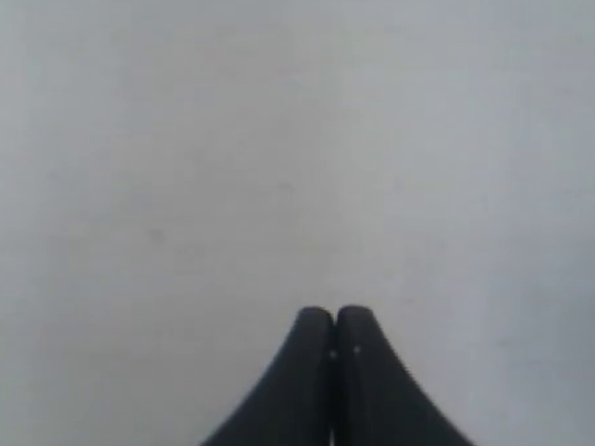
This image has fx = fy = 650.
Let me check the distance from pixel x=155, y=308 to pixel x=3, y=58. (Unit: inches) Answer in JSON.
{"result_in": 3.5}

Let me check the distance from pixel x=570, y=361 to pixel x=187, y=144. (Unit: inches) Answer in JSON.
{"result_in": 5.3}

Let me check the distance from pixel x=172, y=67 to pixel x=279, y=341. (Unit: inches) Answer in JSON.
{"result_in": 3.6}

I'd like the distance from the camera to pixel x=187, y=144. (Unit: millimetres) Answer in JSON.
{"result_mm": 200}

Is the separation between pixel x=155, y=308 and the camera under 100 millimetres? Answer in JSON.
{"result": false}

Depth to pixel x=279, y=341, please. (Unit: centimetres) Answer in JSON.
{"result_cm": 20.6}

